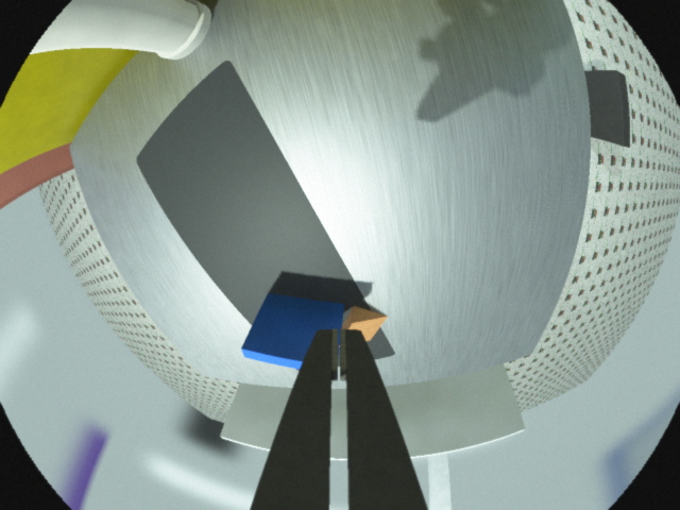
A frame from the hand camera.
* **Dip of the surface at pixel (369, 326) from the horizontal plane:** 31 degrees
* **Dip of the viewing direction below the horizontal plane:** 58 degrees
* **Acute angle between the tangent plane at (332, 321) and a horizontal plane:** 90 degrees
